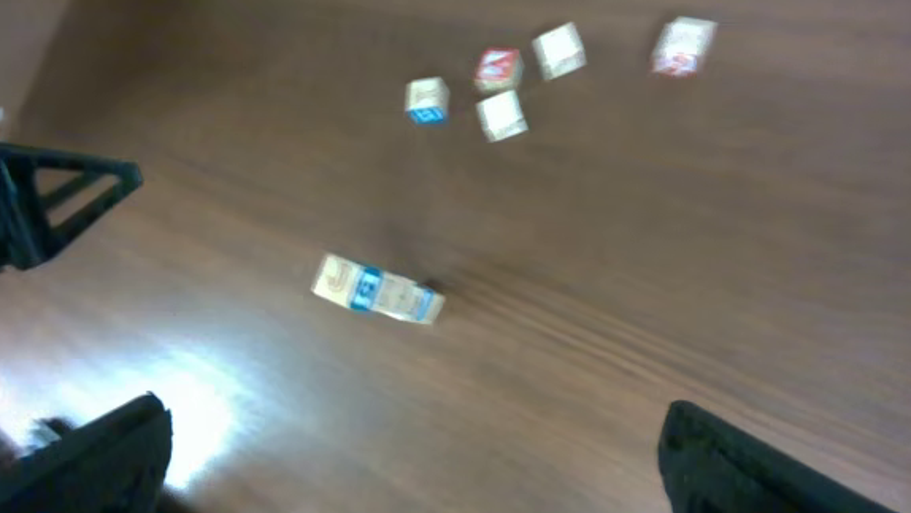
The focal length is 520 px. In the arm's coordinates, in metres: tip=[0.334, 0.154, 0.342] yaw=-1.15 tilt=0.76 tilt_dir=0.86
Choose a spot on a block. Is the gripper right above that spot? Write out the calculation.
Block: pixel (556, 45)
Spot straight below the gripper: (579, 380)
Offset right in the image ≈ 0.003 m
Offset up in the image ≈ 0.289 m
Image right, in the arm's axes = (cos(yaw), sin(yaw)) = (cos(-1.15), sin(-1.15)) = (0.408, -0.913)
Image up, in the arm's axes = (-sin(yaw), cos(yaw)) = (0.913, 0.408)
Move = offset right × image right + offset up × image up = 0.003 × (0.408, -0.913) + 0.289 × (0.913, 0.408) = (0.265, 0.115) m
Target = tip + move = (0.334, 0.154) + (0.265, 0.115) = (0.599, 0.269) m
Distance to move = √(0.265² + 0.115²) = 0.289 m
Lined up (within 0.02 m)? 0.289 ≥ 0.02, so no
